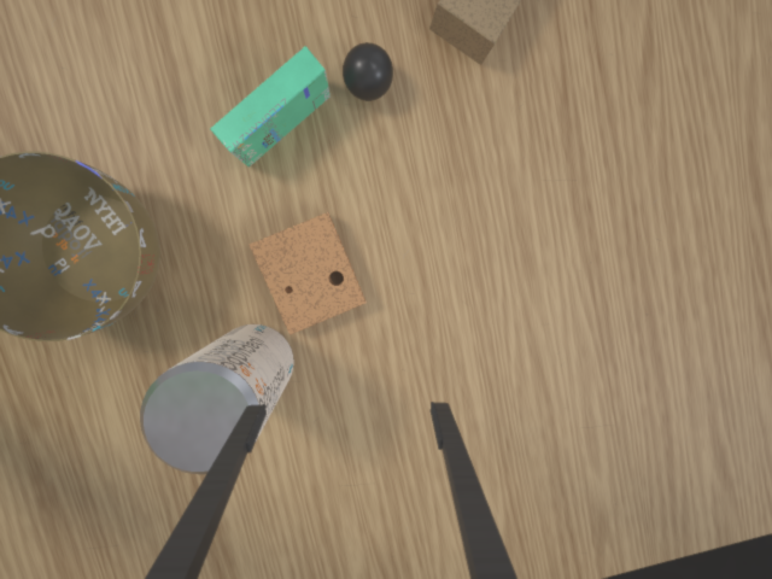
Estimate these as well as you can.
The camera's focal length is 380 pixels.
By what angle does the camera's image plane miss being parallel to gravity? 83°.
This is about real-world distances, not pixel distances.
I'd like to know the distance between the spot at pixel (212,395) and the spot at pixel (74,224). 8.2 in.
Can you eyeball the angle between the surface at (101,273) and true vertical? 90°.
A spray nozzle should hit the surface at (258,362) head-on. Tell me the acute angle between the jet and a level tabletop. 0°.
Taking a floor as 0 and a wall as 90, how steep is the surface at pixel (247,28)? 0°.
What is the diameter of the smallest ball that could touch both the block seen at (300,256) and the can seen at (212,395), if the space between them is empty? 0.4 in.
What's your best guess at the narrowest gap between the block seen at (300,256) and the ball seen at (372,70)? 3.6 in.
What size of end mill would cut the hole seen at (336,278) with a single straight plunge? 0.5 in.
